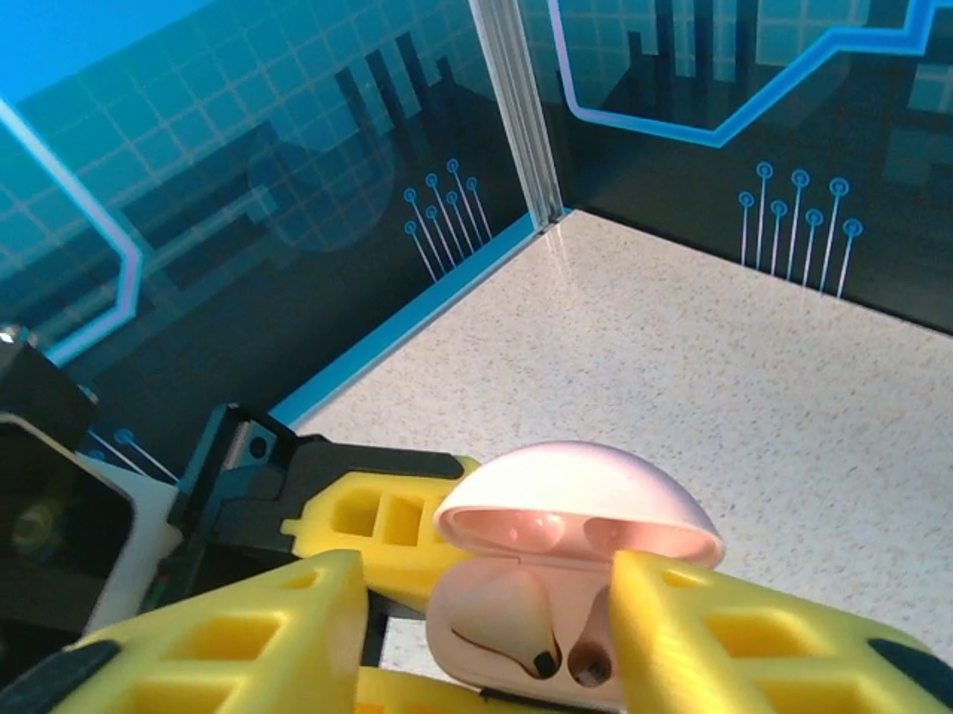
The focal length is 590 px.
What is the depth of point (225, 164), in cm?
60.7
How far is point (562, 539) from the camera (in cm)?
9.7
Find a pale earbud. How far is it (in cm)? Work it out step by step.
Pixel: (504, 618)
Endpoints: (497, 652), (537, 579)
Size in pixels = sqrt((537 - 497)**2 + (652 - 579)**2) = 83 px
Actual size ~ 1.3 cm
Distance = focal length * actual size / size in pixels = 590 * 1.3 / 83 = 9.2 cm
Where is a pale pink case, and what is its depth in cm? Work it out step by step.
Pixel: (547, 509)
Endpoints: (476, 686), (633, 456)
Size in pixels = sqrt((633 - 476)**2 + (686 - 456)**2) = 278 px
Actual size ~ 4.6 cm
Distance = focal length * actual size / size in pixels = 590 * 4.6 / 278 = 9.8 cm
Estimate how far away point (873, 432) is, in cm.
49.8
